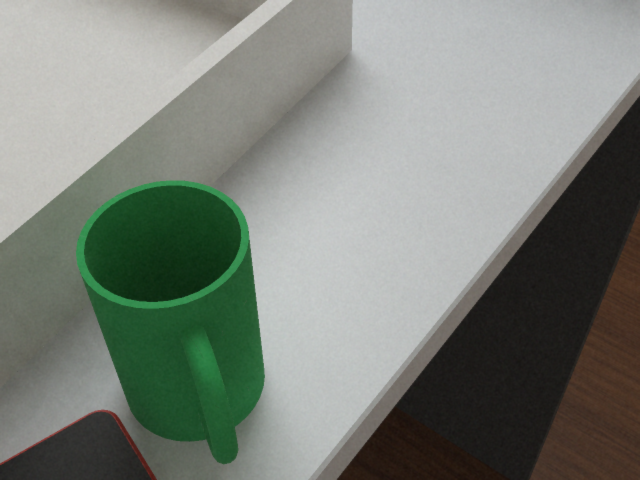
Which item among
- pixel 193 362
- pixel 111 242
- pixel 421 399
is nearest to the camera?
pixel 193 362

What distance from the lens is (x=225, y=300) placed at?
12.05 inches

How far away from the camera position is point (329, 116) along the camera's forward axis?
0.52 meters

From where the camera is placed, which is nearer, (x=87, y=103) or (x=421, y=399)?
(x=87, y=103)

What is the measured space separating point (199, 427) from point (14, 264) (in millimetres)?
109

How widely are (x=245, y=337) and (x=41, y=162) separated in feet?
0.72

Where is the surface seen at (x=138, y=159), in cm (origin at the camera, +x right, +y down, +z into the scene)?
(-9.1, -4.0, 40.5)

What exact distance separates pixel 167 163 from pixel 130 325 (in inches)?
5.75

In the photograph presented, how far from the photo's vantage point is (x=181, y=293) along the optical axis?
15.19 inches

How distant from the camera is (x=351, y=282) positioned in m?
0.42

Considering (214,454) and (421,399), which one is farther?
(421,399)

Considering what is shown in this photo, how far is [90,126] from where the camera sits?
1.664ft

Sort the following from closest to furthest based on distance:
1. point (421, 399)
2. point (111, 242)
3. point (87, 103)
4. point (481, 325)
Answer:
point (111, 242) → point (87, 103) → point (481, 325) → point (421, 399)

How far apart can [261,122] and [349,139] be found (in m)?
0.06

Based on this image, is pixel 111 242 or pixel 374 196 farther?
pixel 374 196

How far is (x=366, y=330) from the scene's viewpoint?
405 millimetres

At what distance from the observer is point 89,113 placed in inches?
20.30

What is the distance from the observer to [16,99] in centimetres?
52.6

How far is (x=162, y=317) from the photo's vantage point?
0.970 feet

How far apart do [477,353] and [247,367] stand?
2.545 ft

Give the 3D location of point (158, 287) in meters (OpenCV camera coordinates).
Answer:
(-0.075, 0.022, 0.377)

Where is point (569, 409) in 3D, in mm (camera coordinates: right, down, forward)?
(403, 274, 1310)

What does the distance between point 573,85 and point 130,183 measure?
300mm
